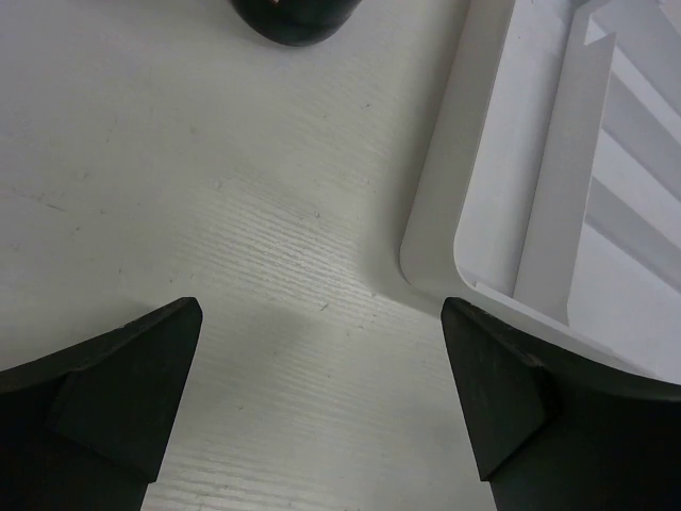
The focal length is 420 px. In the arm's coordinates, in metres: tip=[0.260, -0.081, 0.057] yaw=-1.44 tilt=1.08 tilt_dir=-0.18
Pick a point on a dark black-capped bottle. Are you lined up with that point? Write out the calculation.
Dark black-capped bottle: pixel (289, 21)
Going straight down, the gripper lands at: (272, 308)
Error right in the image: about -0.003 m
Error up in the image: about 0.125 m
Image right, in the arm's axes = (cos(yaw), sin(yaw)) = (cos(-1.44), sin(-1.44)) = (0.130, -0.991)
Image up, in the arm's axes = (-sin(yaw), cos(yaw)) = (0.991, 0.130)
Move = error right * image right + error up * image up = -0.003 * (0.130, -0.991) + 0.125 * (0.991, 0.130) = (0.123, 0.019) m
New position = tip + move = (0.260, -0.081) + (0.123, 0.019) = (0.383, -0.062) m
Distance to move = sqrt(0.123^2 + 0.019^2) = 0.124 m
Lined up (within 0.02 m)? 0.124 >= 0.02, so no
